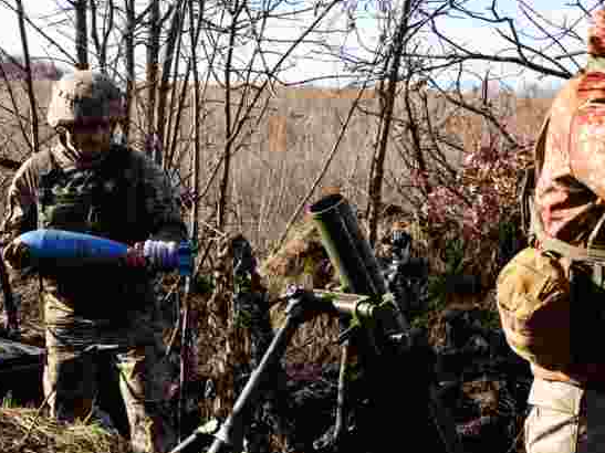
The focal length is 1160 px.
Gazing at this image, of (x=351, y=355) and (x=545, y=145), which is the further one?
(x=351, y=355)

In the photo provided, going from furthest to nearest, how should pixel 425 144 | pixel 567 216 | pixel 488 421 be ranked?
pixel 425 144 > pixel 488 421 > pixel 567 216

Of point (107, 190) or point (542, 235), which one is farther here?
point (107, 190)

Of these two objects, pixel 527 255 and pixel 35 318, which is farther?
pixel 35 318

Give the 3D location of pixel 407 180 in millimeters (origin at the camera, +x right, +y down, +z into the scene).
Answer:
(618, -269, 6811)

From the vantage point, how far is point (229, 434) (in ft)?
13.9

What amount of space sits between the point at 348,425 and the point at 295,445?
22 centimetres

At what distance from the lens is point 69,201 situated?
4668 millimetres

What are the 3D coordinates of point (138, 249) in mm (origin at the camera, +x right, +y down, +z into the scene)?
(-632, 89, 4516)

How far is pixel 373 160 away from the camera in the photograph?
6.17m

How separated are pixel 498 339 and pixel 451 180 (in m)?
0.93

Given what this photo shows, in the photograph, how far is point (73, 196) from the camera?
4672 millimetres

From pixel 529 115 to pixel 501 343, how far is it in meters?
1.20

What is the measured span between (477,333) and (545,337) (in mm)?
3376

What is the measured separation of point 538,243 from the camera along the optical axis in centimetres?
267

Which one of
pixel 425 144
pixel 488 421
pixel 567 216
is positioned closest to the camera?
pixel 567 216

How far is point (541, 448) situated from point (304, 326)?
365 cm

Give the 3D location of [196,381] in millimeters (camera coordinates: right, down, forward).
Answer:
(-554, 812, 6056)

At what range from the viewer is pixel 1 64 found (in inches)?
236

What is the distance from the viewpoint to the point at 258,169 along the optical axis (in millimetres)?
9670

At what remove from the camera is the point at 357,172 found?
844cm

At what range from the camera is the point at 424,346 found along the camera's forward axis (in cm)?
419

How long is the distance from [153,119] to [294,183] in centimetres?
351
